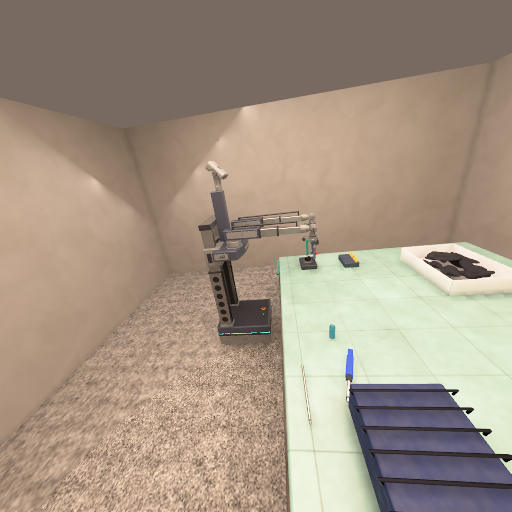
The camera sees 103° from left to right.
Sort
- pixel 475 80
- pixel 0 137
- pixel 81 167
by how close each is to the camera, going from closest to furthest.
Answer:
pixel 0 137, pixel 81 167, pixel 475 80

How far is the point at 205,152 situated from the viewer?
3267mm

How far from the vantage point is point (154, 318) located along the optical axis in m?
2.88

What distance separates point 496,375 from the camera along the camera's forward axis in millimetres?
924

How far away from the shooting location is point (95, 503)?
49.12 inches

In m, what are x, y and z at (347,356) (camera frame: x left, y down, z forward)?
(-0.491, 0.540, 1.096)

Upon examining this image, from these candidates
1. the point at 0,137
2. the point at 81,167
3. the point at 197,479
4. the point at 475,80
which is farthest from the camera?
the point at 475,80

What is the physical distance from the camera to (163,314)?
294.5cm

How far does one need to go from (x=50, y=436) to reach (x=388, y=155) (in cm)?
490.0

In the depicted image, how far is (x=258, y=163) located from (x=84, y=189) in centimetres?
236.7

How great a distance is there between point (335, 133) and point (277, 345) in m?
3.04

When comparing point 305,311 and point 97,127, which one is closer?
point 305,311

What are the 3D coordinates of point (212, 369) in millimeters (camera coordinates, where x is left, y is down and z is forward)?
(428, 1116, 2006)

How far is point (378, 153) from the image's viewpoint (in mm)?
3069

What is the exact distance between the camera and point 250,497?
1188mm

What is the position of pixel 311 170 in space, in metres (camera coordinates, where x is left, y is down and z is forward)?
(-0.881, -1.357, 3.239)

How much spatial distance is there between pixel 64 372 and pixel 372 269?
3254mm

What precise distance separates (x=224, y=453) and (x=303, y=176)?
133.15 inches

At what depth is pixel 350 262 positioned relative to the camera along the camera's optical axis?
77.59 inches

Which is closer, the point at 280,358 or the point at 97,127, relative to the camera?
the point at 280,358

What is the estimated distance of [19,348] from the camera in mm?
1771

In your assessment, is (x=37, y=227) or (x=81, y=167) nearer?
(x=37, y=227)

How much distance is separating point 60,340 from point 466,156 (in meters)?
5.67
